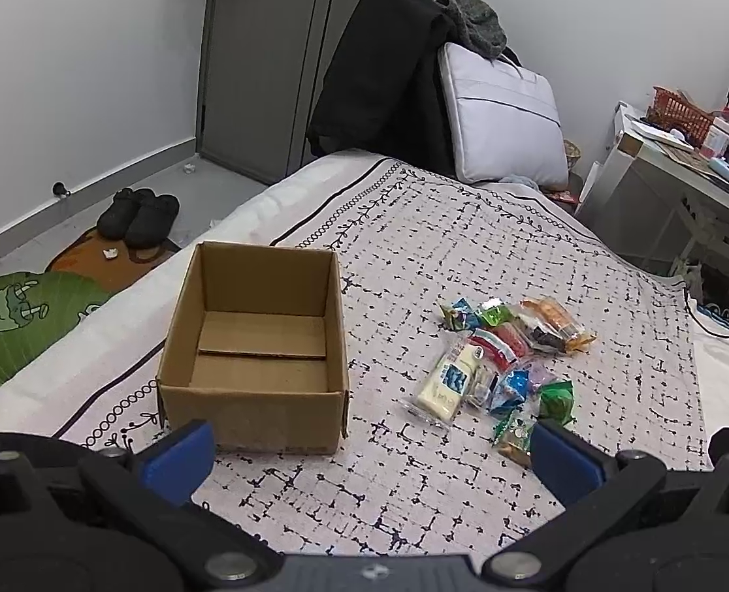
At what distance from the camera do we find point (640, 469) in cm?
8.0

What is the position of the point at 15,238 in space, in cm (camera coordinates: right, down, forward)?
(-104.7, -17.9, 117.2)

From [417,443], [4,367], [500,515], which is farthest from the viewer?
[4,367]

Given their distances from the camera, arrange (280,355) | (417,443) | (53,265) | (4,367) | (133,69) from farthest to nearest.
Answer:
1. (133,69)
2. (53,265)
3. (4,367)
4. (280,355)
5. (417,443)

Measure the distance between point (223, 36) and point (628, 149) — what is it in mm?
1407

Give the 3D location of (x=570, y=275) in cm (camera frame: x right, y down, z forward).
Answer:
(32.2, -3.3, 71.2)

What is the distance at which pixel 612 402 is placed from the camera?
522 millimetres

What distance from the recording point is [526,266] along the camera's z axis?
720 millimetres

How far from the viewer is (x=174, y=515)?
0.07 m

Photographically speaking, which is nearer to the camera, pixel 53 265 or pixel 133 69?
pixel 53 265

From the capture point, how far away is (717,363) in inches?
24.57

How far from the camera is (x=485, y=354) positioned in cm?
54.7

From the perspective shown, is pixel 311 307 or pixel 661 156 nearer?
pixel 311 307

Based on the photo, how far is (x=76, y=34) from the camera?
1058 millimetres

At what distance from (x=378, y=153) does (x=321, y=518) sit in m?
0.72

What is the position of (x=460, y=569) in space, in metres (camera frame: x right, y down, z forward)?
(0.013, 0.037, 0.058)

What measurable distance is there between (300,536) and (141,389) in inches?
8.42

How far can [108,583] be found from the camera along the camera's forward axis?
0.05 m

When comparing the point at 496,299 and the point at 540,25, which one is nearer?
the point at 496,299

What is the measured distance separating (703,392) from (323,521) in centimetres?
55.7

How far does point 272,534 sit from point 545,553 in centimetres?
34.9

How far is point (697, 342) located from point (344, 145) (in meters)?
0.74

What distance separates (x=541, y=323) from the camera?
560 mm
